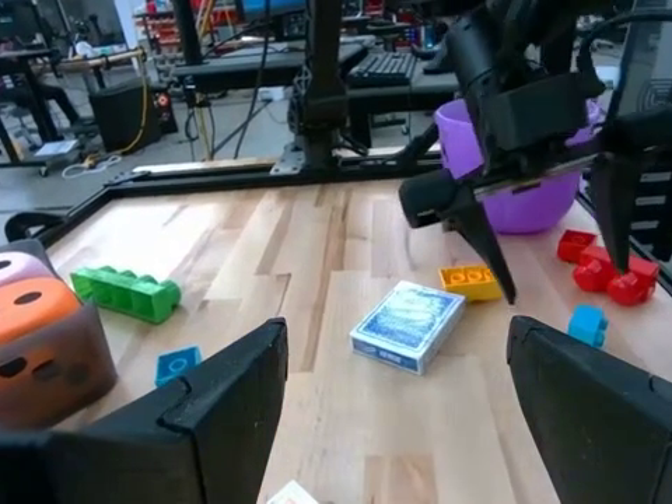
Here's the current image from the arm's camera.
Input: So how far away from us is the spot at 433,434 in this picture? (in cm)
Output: 29.9
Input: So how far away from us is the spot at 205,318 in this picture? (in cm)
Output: 44.9
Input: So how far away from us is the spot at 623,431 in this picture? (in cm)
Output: 6.5
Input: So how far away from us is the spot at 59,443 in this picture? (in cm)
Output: 3.7
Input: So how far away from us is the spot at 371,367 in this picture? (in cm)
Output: 36.1
